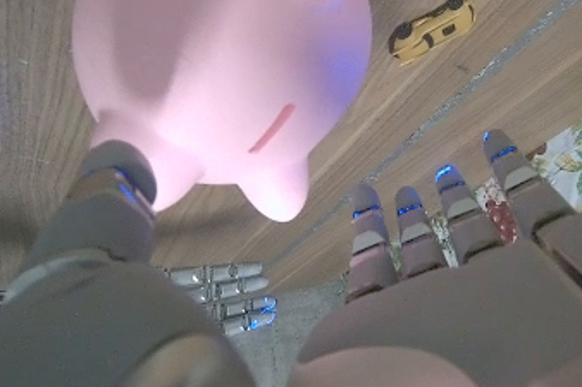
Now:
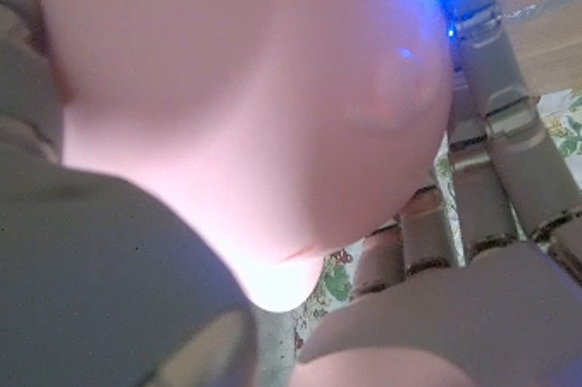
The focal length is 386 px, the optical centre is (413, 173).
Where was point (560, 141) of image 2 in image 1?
[577, 175]
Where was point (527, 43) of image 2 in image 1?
[506, 95]
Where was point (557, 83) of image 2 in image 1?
[555, 124]
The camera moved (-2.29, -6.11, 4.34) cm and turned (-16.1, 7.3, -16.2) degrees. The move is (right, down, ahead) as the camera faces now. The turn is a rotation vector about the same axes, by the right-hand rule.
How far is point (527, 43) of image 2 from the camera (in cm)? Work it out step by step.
Same point in image 1: (506, 95)
Lens distortion: small, but non-square pixels can throw off triangulation
Estimated depth: about 38.1 cm
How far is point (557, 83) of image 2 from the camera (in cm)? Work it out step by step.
Same point in image 1: (555, 124)
Lens distortion: small, but non-square pixels can throw off triangulation
Estimated depth: about 51.7 cm
